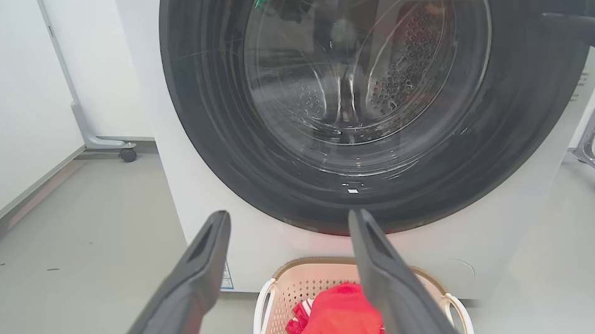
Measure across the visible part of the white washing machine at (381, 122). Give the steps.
True size ≈ 55.5 cm
Endpoints: (155, 122), (577, 122)
Size in pixels = 577 - 155 = 422 px
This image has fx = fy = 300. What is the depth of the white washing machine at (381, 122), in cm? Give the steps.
Depth = focal length × true size / size in pixels = 300 × 55.5 / 422 = 39.5 cm
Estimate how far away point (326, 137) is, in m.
0.466
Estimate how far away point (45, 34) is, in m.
0.905
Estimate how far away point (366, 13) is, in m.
0.371
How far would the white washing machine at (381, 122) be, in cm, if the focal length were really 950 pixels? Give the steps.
Depth = focal length × true size / size in pixels = 950 × 55.5 / 422 = 124.9 cm
